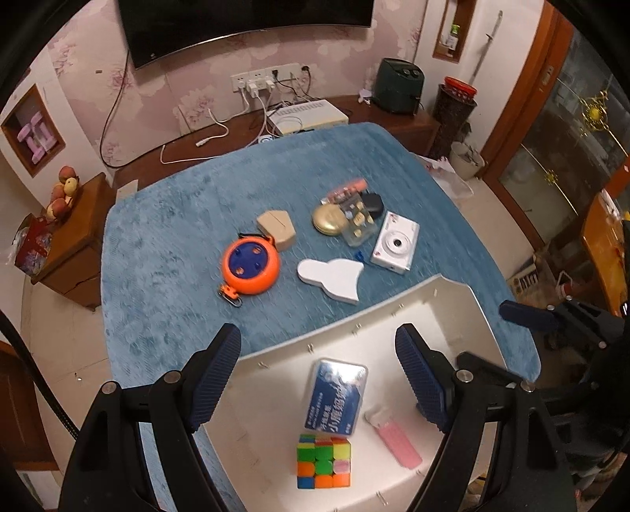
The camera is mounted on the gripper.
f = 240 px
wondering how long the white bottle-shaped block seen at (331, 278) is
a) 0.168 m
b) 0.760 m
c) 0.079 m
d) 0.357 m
c
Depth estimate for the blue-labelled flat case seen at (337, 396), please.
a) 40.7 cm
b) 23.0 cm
b
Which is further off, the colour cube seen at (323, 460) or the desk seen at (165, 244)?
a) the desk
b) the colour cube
a
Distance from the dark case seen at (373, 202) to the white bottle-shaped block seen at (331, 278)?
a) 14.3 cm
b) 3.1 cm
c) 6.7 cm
a
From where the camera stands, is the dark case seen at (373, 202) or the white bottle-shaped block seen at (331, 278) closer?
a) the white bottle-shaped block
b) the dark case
a
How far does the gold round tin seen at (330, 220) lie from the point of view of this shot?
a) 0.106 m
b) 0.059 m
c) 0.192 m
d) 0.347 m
d
